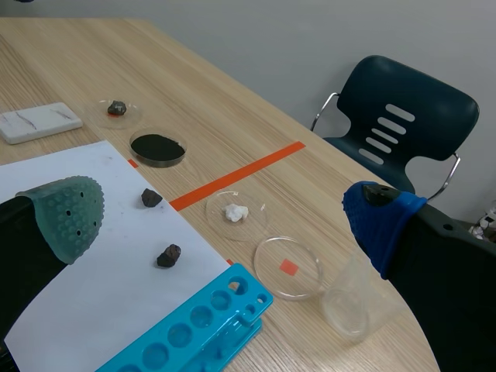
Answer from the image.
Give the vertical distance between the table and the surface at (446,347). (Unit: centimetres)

Roughly 25.5 cm

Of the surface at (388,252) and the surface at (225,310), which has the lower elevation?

The surface at (225,310)

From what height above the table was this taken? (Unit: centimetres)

Roughly 32.0 cm

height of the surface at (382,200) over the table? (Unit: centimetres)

Roughly 26.6 cm

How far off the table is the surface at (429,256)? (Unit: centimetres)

Roughly 26.8 cm

